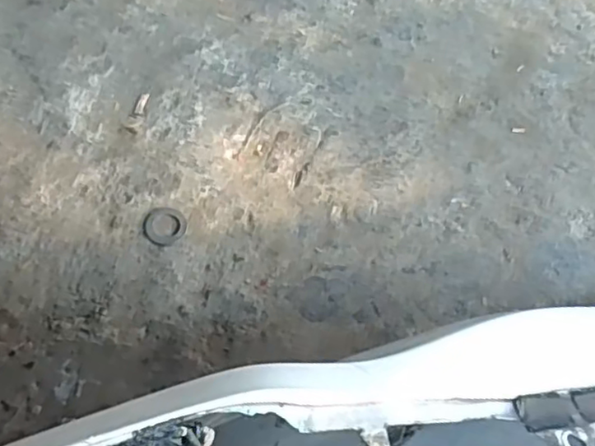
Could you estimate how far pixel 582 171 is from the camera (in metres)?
0.714

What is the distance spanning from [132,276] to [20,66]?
0.347 meters

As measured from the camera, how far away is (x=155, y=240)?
0.688m

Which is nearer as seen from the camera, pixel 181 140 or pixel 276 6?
pixel 181 140

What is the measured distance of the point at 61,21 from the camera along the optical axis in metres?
0.860

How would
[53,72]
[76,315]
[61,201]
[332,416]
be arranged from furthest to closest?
1. [53,72]
2. [61,201]
3. [76,315]
4. [332,416]

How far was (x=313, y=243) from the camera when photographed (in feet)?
2.223

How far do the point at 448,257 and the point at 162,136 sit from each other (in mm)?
362

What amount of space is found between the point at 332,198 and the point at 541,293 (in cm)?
24.2

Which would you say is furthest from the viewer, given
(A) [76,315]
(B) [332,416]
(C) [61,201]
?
(C) [61,201]

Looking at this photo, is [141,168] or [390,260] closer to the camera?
[390,260]

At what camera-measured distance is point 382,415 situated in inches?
9.79

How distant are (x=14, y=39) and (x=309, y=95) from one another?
0.397 m

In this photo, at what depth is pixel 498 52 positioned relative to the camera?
82.4 cm

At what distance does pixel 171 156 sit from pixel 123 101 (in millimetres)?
123

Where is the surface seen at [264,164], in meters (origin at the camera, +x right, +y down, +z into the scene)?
(-0.038, -0.068, 0.741)

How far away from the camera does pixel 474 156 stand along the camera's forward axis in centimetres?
73.1

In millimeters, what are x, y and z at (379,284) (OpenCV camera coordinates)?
(85, 63, 647)

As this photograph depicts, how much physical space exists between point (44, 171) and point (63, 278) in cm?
14.1

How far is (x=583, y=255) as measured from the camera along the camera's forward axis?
2.153 ft

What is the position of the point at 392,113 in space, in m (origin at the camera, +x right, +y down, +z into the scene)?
(0.117, -0.134, 0.773)

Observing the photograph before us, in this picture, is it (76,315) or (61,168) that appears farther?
(61,168)

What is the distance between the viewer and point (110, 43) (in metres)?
0.846
